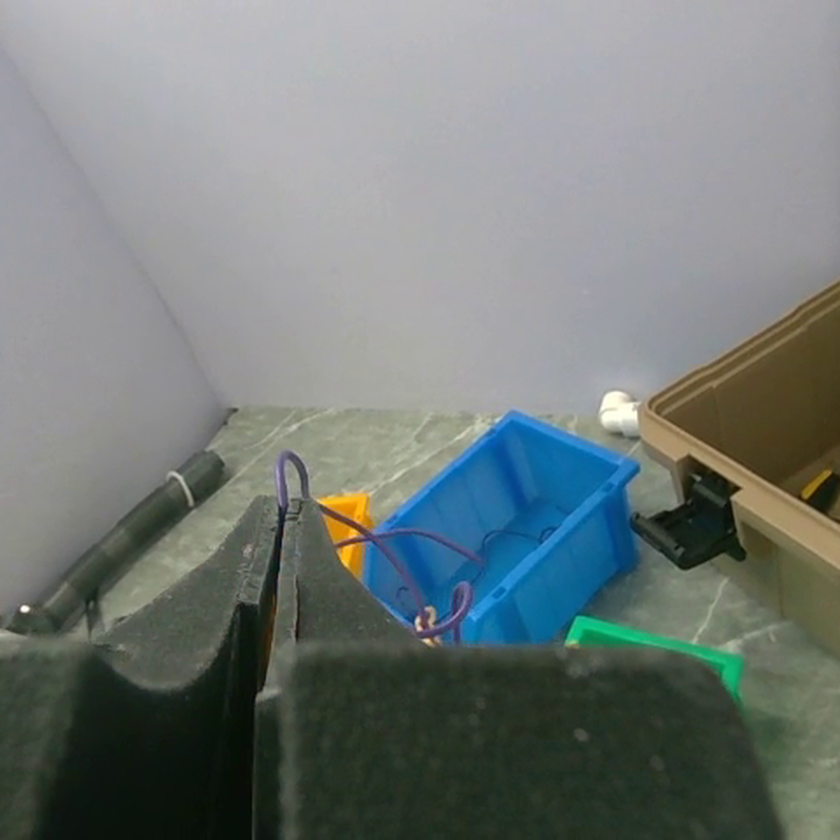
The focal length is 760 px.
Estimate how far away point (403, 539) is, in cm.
73.0
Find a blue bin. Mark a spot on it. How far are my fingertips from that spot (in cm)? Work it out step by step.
Where the fingertips would meet: pixel (283, 512), depth: about 14.9 cm
Blue bin: pixel (529, 497), depth: about 80.3 cm
Ahead = object depth - fingertip depth = 80.3 - 14.9 = 65.4 cm
Right of the fingertips: about 23.5 cm
Down from the fingertips: about 6.7 cm
Straight-line distance = sqrt(ahead^2 + right^2 + down^2) = sqrt(65.4^2 + 23.5^2 + 6.7^2) = 69.8 cm
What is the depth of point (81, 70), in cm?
91.7
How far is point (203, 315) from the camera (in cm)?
112.4
